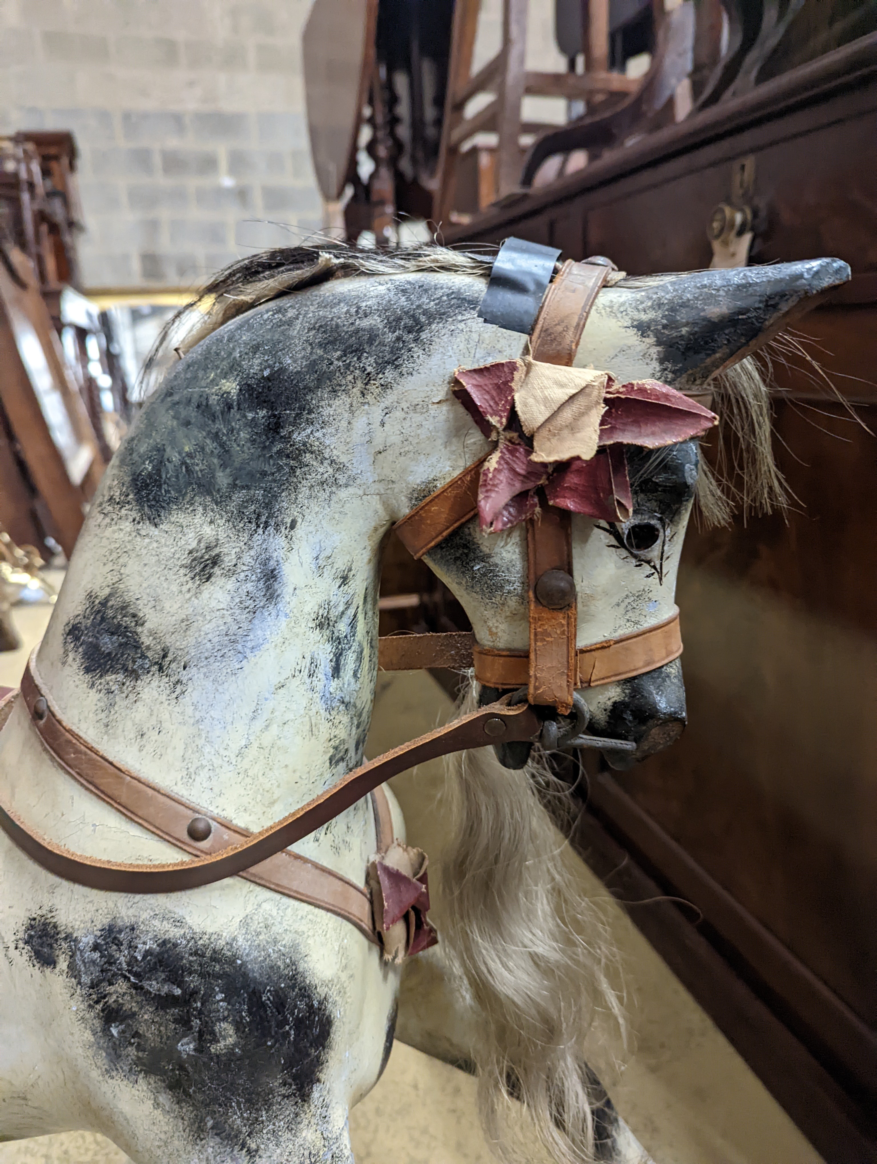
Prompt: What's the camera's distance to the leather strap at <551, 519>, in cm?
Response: 42.5 cm

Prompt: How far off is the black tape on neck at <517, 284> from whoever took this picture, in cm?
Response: 42.3 cm

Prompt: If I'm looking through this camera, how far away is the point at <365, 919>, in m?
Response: 0.493 m

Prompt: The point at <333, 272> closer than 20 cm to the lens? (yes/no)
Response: no

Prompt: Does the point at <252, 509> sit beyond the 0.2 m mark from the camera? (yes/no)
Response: yes

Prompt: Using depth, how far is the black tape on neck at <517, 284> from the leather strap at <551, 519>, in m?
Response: 0.120 m

